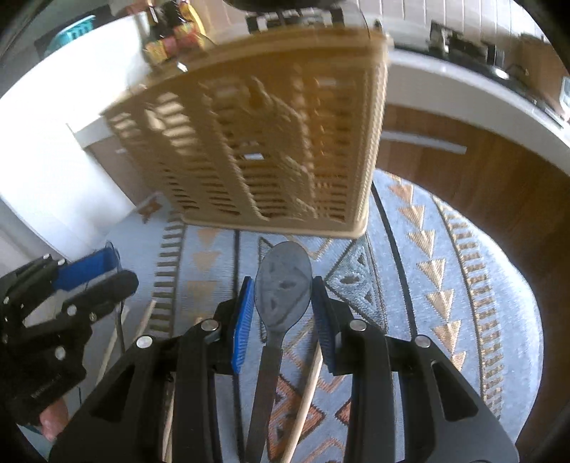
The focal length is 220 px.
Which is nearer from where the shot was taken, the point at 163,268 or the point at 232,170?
the point at 232,170

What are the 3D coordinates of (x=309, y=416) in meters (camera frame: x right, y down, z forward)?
(0.017, 0.121, 0.105)

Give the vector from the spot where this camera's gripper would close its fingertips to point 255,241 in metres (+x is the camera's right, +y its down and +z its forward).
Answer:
(-0.025, -0.028, 0.054)

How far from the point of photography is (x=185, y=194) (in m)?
0.176

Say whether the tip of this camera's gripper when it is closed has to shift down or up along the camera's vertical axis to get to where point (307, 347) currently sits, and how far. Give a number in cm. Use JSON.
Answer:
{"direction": "down", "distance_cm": 4.1}

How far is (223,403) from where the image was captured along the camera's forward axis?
0.383 ft

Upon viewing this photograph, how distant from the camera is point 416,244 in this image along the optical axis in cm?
15.4

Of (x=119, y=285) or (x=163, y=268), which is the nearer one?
(x=119, y=285)

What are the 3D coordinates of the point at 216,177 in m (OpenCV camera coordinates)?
(-0.049, -0.040, 0.151)

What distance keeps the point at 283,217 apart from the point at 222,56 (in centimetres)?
12.7

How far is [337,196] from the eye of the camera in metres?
0.146

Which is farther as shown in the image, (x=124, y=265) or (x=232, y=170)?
(x=124, y=265)

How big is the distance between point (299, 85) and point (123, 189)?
0.627m

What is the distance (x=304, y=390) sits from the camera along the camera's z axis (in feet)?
0.381

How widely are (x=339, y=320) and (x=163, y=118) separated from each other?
5.63 inches

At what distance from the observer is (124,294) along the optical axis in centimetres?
9.4

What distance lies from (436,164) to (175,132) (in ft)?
1.015

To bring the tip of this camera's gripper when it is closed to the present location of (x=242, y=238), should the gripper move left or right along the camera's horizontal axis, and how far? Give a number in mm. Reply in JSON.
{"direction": "left", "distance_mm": 37}

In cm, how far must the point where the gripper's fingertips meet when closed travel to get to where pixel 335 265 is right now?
4.9

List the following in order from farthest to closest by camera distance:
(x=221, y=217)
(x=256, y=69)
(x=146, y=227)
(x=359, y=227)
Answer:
(x=146, y=227)
(x=221, y=217)
(x=359, y=227)
(x=256, y=69)

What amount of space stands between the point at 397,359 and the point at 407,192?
16.5cm

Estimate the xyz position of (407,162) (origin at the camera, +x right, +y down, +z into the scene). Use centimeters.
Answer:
(17.0, -9.5, 25.7)

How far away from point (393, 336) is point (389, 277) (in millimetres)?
43

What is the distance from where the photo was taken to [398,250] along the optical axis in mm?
155

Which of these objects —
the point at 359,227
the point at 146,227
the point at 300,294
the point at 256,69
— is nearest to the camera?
the point at 256,69

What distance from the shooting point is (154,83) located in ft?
0.272

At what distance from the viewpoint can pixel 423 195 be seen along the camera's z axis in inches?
6.91
